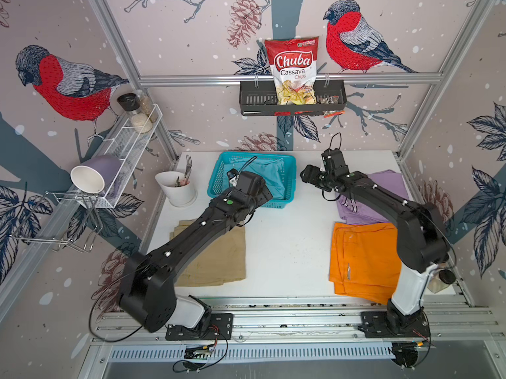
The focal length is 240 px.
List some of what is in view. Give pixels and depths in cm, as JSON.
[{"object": "metal utensils in cup", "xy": [185, 180], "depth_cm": 102.0}, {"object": "glass spice jar on shelf", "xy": [148, 105], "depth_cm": 87.5}]
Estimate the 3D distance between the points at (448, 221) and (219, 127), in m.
1.067
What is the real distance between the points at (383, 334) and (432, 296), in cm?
24.0
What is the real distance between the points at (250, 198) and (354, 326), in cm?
53.8
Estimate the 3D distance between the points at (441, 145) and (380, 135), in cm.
29.0
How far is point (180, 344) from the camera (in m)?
0.723
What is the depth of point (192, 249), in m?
0.585
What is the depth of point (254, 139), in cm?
122.1
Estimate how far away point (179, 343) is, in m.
0.725
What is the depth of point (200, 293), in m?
0.823
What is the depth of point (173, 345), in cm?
72.2
